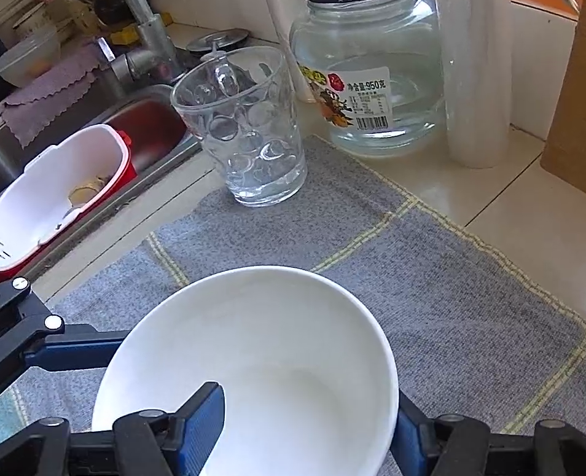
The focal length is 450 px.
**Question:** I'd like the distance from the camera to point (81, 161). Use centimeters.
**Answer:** Point (81, 161) lies at roughly 54.7 cm from the camera.

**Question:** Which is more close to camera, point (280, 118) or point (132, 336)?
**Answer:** Of point (132, 336) and point (280, 118), the one nearer the lens is point (132, 336).

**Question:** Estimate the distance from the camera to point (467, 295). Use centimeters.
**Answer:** The picture puts point (467, 295) at a depth of 24.2 cm.

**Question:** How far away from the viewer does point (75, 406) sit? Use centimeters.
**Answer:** The scene depth at point (75, 406) is 26.0 cm.

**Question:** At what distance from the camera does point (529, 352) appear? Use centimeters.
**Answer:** The distance from the camera to point (529, 352) is 21.0 cm.

